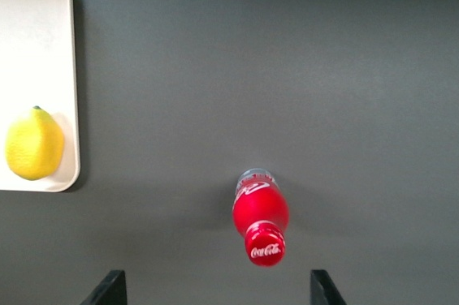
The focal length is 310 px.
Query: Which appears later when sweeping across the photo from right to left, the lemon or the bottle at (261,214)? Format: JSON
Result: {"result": "the lemon"}
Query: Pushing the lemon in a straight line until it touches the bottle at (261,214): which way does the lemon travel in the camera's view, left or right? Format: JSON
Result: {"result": "right"}
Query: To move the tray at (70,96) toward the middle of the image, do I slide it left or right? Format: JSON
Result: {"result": "right"}
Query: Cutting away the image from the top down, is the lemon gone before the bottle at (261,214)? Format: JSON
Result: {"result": "yes"}
